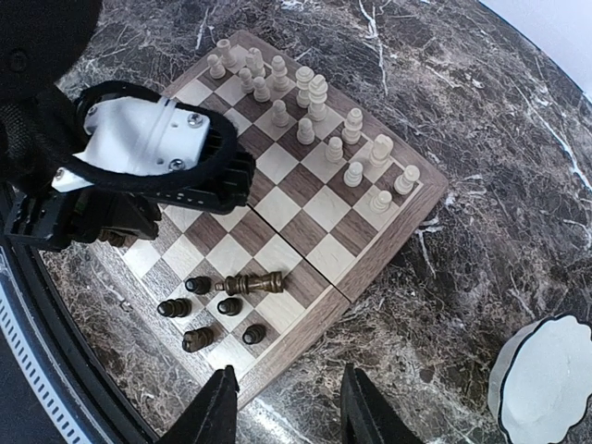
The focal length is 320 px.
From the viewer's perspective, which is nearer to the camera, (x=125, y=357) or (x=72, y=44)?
(x=72, y=44)

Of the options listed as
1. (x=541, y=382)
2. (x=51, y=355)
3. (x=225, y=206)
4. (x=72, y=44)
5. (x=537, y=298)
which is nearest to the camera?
(x=72, y=44)

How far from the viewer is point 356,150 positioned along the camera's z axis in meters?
0.278

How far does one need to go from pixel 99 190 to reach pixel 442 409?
0.329 metres

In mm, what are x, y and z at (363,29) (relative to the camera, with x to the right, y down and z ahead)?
(95, -244, 342)

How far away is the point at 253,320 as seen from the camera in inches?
9.90

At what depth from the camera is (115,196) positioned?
156 millimetres

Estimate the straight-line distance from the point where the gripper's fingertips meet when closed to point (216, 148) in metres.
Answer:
0.098

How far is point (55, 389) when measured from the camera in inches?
10.49

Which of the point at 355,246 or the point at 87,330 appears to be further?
the point at 87,330

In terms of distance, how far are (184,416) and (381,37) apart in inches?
16.29

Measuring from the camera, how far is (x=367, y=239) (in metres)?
0.259

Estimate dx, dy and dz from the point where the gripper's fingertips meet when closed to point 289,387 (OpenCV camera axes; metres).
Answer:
(0.002, 0.096, 0.167)

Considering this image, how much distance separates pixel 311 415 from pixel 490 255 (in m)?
0.231

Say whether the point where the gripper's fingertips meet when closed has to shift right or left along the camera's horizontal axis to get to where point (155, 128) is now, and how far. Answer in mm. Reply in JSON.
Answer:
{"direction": "left", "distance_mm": 58}

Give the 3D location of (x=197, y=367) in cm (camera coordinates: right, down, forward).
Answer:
(-7.7, 12.5, 24.6)

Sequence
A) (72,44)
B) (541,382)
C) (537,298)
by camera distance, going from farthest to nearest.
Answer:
(537,298), (541,382), (72,44)

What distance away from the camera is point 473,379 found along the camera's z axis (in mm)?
246

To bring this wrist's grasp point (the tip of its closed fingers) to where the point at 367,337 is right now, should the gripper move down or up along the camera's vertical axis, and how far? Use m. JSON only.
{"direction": "down", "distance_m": 0.050}

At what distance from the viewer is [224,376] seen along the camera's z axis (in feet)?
0.289

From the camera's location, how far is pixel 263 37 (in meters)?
0.349

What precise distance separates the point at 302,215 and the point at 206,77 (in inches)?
7.26

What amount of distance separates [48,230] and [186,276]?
152mm

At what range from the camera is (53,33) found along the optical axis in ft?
0.178

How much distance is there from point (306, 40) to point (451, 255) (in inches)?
11.59

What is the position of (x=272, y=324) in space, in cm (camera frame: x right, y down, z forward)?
(-1.2, 8.3, 25.0)

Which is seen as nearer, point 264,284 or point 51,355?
point 264,284
